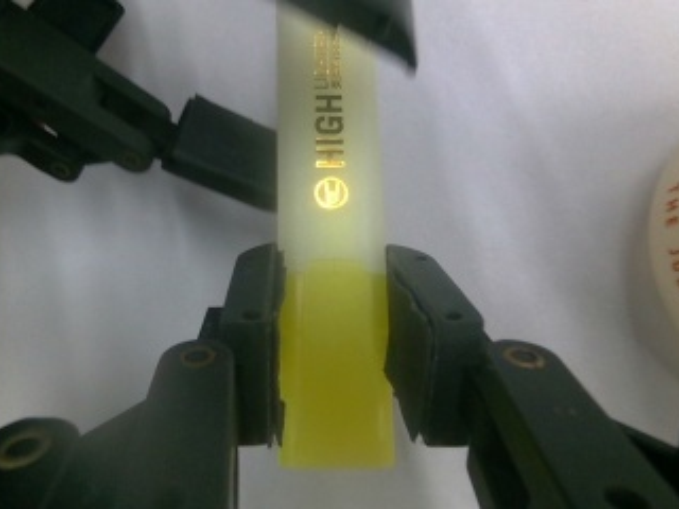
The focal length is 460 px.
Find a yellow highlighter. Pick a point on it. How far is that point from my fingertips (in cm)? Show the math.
Where the fingertips would meet: pixel (326, 280), depth ≈ 11.2 cm
Yellow highlighter: pixel (332, 382), depth ≈ 7.9 cm
Forward = object depth − fingertip depth = 7.9 − 11.2 = -3.3 cm
Right of the fingertips ≈ -0.2 cm
Down from the fingertips ≈ 1.6 cm
Straight-line distance = √(forward² + right² + down²) = √((-3.3)² + (-0.2)² + 1.6²) = 3.7 cm
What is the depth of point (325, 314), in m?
0.081
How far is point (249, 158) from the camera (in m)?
0.122
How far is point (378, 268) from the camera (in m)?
0.084
